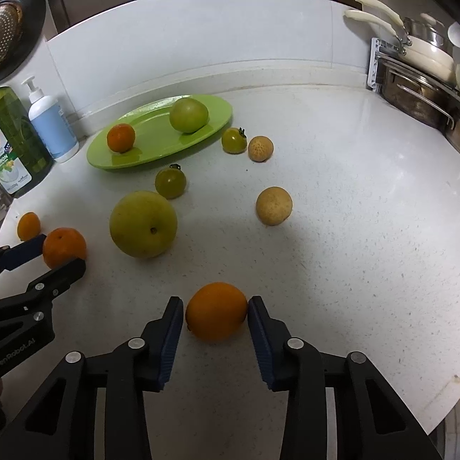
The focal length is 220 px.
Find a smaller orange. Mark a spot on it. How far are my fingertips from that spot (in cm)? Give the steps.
Where the fingertips would meet: at (216, 303), depth ≈ 12.9 cm
Smaller orange: at (216, 311), depth ≈ 10.9 cm
Ahead = object depth - fingertip depth = 10.9 - 12.9 = -2.0 cm
Right of the fingertips ≈ 0.0 cm
Down from the fingertips ≈ -0.1 cm
Straight-line distance = √(ahead² + right² + down²) = √((-2.0)² + 0.0² + (-0.1)²) = 2.0 cm
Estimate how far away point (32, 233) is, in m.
0.199
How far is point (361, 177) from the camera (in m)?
0.186
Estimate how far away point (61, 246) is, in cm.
14.7
